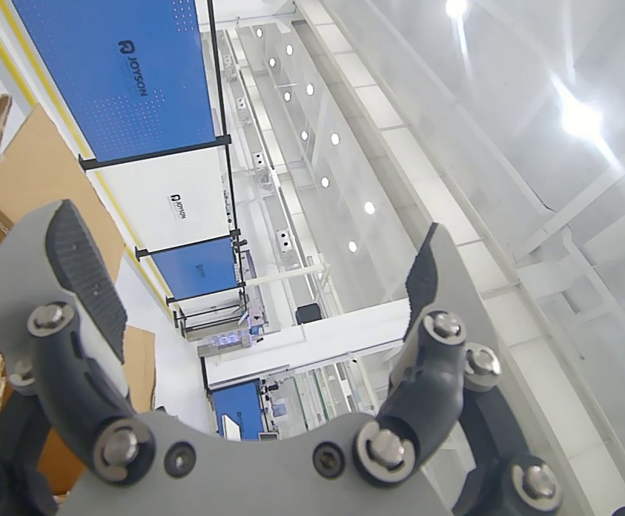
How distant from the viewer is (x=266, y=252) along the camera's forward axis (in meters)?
7.316

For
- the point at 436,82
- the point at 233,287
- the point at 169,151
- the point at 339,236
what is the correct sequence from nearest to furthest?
1. the point at 169,151
2. the point at 233,287
3. the point at 436,82
4. the point at 339,236

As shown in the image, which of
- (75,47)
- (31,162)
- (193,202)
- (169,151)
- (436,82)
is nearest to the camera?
(31,162)

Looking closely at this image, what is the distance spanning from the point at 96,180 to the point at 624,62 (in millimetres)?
5058

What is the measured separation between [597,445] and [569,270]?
7.117ft

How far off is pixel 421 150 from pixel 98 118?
5.451 meters

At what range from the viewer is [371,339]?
590.3 cm

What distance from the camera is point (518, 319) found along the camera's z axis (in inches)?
209.66

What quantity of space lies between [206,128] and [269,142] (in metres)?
5.613

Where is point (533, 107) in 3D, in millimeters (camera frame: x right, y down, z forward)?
(2728, -1859, 4507)

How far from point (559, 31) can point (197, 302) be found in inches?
210.49

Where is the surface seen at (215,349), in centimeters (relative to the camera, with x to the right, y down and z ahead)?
(-155.1, 148.0, 574.0)

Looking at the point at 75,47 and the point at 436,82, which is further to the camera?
the point at 436,82

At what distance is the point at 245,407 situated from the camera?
18.957 ft

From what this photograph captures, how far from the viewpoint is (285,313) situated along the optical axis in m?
7.025

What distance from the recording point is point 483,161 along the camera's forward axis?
5404mm

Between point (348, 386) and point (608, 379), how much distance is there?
12.742 ft

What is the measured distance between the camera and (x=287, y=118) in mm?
8054

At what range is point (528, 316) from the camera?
5361mm

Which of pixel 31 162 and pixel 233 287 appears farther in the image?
pixel 233 287

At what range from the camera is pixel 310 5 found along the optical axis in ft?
23.659

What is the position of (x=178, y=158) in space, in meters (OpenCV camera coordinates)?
(-1.025, -0.764, 2.558)
